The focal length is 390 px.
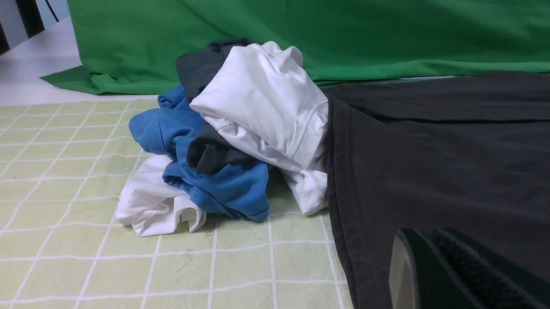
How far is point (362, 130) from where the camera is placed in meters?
0.410

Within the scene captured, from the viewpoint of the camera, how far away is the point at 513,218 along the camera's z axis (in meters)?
0.340

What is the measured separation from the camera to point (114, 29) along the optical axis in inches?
23.35

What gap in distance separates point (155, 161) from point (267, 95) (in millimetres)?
127

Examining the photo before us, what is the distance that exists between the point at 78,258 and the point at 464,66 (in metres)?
0.604

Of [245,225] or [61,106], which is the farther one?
[61,106]

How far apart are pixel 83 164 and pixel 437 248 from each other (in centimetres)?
41.5

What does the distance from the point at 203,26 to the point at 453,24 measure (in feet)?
1.266

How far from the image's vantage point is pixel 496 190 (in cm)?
37.3

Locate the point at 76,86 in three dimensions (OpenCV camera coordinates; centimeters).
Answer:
(-31.1, -11.3, 60.7)

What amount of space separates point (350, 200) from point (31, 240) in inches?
10.95

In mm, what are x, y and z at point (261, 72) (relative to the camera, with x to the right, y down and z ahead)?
(-15, -85, 379)

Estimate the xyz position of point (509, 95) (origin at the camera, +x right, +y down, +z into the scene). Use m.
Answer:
(0.338, -0.093, 0.565)

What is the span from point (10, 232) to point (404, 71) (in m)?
0.559

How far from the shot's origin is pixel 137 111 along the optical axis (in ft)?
1.778

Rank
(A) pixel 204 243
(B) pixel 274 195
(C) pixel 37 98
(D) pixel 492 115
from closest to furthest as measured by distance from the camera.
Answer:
(A) pixel 204 243, (B) pixel 274 195, (D) pixel 492 115, (C) pixel 37 98

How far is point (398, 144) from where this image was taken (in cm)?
42.4

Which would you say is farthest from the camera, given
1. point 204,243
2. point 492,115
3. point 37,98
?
point 37,98

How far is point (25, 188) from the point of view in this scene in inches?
15.52

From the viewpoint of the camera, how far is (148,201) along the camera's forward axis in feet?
1.101

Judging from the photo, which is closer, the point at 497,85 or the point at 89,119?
the point at 89,119

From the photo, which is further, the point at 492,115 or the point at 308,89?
the point at 492,115

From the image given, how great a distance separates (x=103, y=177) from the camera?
16.17 inches
